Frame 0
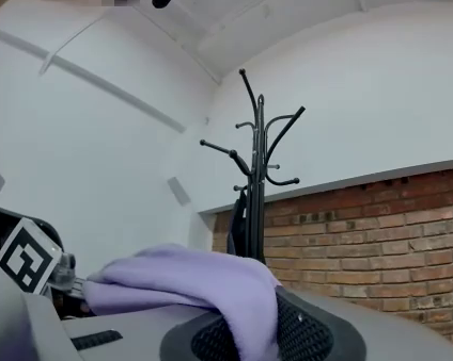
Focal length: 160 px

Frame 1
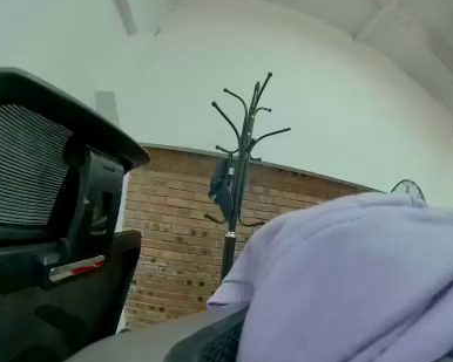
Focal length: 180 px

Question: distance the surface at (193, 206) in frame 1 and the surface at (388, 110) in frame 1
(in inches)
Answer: 73.7 inches

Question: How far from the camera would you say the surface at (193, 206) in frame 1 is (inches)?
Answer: 47.0 inches

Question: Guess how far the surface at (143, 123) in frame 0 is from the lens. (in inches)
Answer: 49.0 inches

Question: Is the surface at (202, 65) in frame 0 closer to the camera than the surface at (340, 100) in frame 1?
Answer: nope

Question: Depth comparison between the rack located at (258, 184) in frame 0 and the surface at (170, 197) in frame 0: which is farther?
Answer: the surface at (170, 197) in frame 0

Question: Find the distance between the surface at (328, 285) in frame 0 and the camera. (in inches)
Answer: 19.8 inches

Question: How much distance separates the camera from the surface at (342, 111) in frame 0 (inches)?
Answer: 24.6 inches

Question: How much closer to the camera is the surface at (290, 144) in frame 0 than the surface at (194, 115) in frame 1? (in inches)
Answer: 14.2 inches

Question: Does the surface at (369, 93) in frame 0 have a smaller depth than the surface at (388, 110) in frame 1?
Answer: yep

